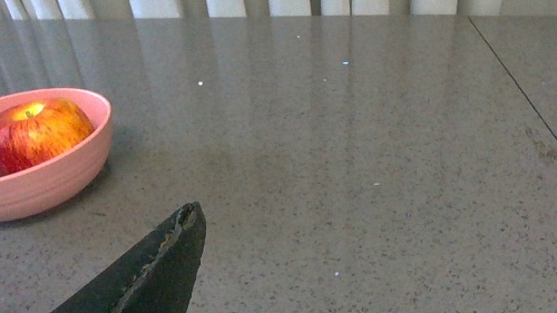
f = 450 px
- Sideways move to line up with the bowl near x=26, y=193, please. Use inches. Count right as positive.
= -8.3
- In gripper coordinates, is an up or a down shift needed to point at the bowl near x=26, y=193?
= down
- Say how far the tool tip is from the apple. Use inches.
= 12.2
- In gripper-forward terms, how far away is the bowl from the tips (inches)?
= 5.7
